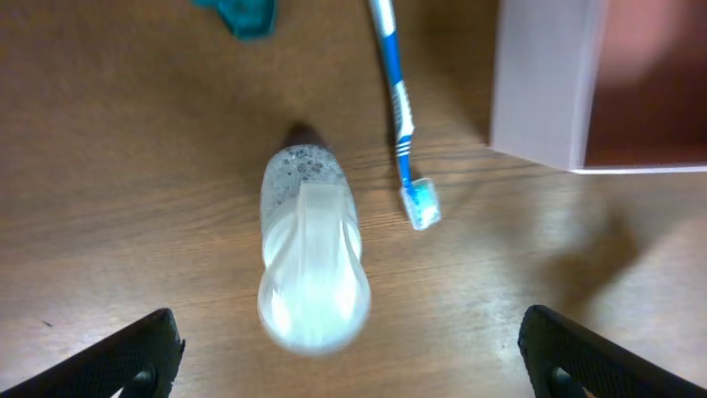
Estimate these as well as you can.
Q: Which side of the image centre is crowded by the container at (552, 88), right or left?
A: Right.
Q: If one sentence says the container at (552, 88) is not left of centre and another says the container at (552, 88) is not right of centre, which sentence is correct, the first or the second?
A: The first.
